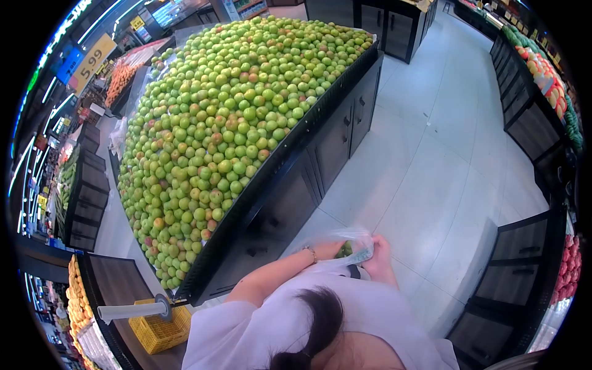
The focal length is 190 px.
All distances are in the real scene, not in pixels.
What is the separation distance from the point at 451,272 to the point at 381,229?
739 mm

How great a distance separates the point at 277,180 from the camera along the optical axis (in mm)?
704

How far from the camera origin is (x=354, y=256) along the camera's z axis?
391mm

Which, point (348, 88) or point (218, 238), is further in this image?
point (348, 88)

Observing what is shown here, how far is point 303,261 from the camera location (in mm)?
481

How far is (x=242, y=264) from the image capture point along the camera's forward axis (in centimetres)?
79.5

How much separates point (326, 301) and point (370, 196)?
4.177ft

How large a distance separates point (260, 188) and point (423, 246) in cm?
125.5

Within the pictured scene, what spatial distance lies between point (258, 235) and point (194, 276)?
348mm

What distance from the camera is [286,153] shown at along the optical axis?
65.9 cm

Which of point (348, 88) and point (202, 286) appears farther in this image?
point (348, 88)

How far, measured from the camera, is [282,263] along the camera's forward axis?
45.8 cm

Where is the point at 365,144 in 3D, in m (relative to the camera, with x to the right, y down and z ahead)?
(0.542, -0.383, 1.453)

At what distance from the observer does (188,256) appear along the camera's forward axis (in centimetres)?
52.3

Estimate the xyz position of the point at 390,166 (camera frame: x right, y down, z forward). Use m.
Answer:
(0.732, -0.200, 1.383)

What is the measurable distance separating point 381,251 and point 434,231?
117.6 cm

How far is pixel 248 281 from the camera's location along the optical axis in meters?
0.365

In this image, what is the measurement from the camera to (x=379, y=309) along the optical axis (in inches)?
8.11

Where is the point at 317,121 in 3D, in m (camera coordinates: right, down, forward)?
(0.071, -0.271, 0.703)

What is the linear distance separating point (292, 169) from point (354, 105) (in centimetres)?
50.4
